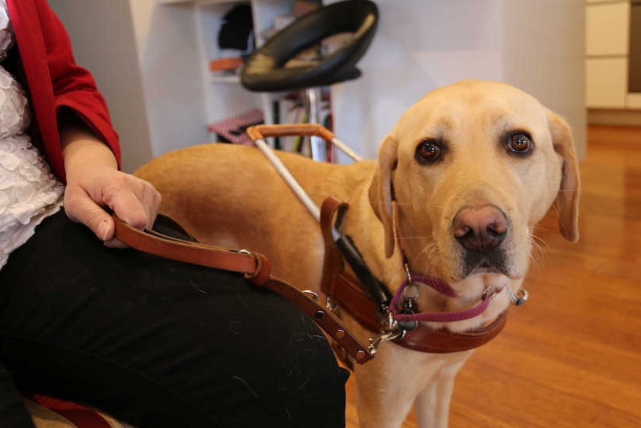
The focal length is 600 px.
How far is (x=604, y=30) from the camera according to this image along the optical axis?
4706mm

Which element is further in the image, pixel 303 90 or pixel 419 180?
pixel 303 90

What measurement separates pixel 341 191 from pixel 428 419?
0.55m

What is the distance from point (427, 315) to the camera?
3.39 feet

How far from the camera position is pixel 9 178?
87cm

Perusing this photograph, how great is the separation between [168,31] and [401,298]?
295 centimetres

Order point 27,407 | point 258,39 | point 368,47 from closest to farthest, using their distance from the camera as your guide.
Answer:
1. point 27,407
2. point 368,47
3. point 258,39

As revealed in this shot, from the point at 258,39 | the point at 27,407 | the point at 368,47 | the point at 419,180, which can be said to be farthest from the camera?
the point at 258,39

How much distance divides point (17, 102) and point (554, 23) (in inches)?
105

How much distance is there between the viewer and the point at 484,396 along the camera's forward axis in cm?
166

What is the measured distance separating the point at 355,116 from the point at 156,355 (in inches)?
95.9

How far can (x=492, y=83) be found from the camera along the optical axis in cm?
106

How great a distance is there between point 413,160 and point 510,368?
1.01m

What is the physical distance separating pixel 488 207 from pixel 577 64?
2.79m

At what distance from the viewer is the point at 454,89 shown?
3.48 feet

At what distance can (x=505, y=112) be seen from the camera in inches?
38.7

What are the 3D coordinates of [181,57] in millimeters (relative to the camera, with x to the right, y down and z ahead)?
(-843, -950, 3638)

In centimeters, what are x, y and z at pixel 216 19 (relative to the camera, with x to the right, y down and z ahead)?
(-64, -120, 371)

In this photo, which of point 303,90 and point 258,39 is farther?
point 258,39

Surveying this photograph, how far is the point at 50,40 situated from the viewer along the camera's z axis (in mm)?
1051

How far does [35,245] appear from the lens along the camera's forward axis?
2.76 ft

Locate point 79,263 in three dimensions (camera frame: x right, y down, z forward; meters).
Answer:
(-0.32, 0.07, 0.81)

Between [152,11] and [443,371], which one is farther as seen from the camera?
[152,11]
